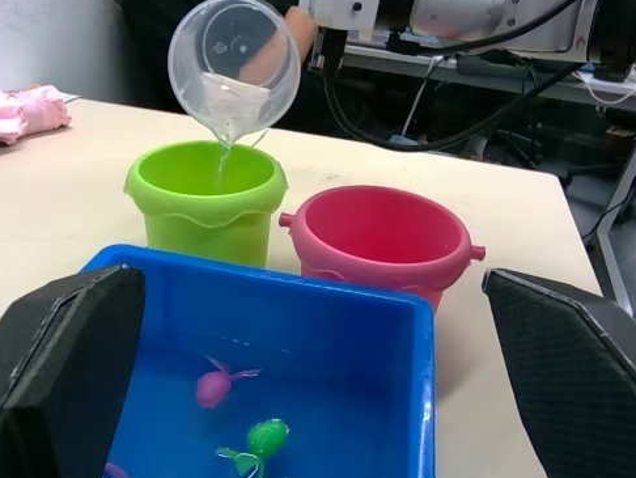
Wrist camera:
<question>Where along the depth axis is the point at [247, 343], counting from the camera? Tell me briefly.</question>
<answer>Approximately 12.2 inches.</answer>
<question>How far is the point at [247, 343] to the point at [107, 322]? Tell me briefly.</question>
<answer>Looks like 9.4 inches.</answer>
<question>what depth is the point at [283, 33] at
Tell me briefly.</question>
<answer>It's about 13.3 inches away.</answer>
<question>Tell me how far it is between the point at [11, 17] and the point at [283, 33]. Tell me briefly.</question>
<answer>The distance is about 23.5 inches.</answer>
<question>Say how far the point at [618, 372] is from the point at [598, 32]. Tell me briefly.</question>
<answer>I'd say 13.8 inches.</answer>
